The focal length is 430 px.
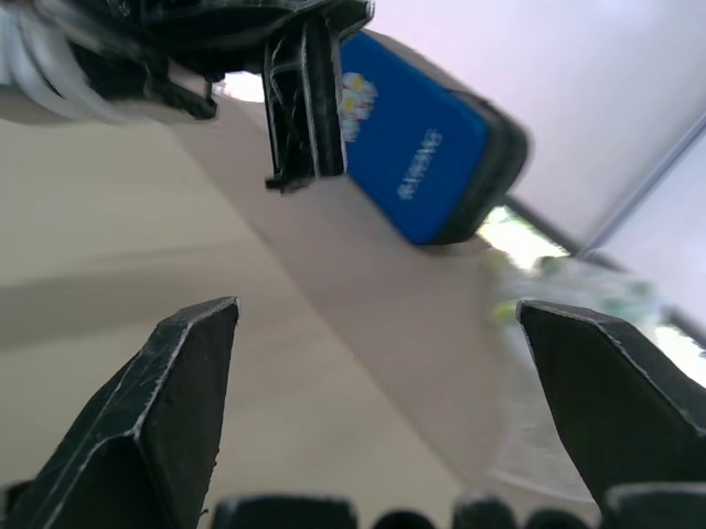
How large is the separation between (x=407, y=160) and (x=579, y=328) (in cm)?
52.1

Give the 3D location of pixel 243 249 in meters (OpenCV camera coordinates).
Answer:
(-0.115, -0.012, 0.451)

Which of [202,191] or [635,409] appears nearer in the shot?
[635,409]

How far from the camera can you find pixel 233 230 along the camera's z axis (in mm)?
469

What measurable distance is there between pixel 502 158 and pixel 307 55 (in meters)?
0.435

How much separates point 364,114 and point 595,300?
398 millimetres

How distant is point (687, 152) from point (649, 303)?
0.280 meters

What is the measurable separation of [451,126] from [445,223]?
120 mm

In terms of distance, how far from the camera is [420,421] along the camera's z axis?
371mm

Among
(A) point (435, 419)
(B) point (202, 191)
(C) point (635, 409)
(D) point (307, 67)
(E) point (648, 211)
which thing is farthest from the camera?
(E) point (648, 211)

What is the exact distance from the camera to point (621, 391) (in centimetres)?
6.9

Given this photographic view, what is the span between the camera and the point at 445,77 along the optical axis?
588 mm

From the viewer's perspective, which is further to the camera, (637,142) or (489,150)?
(637,142)

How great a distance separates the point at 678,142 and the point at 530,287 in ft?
1.238

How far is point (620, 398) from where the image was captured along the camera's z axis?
0.069 metres

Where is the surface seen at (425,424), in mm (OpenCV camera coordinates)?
(61, 141, 369)

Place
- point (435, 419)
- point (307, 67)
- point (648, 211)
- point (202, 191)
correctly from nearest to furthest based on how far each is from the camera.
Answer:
point (307, 67) < point (435, 419) < point (202, 191) < point (648, 211)

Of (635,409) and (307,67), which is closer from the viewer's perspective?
(635,409)

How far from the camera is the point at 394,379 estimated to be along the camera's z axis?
0.397m

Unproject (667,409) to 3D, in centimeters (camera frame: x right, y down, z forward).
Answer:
(4.5, 2.1, 6.1)

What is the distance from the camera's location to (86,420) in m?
0.060

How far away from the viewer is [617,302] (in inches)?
20.78

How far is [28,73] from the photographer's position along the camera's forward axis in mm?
192
